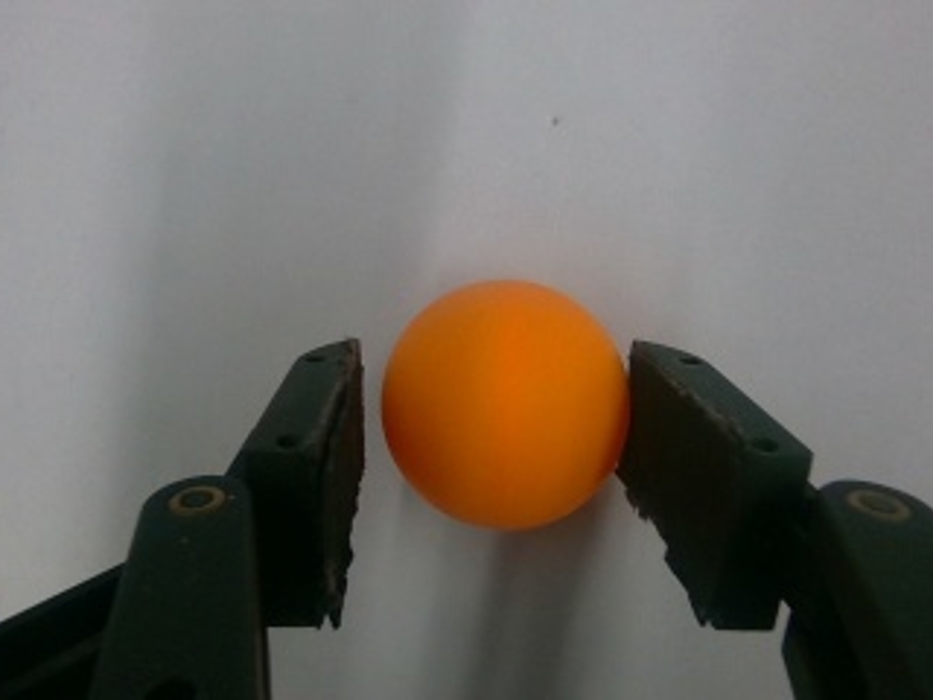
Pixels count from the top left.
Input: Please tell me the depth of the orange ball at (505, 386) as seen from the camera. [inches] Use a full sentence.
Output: The orange ball at (505, 386) is at a depth of 3.3in.
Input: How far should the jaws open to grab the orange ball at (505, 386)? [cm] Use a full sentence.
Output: Side to side, the width of the orange ball at (505, 386) is about 3.5cm.
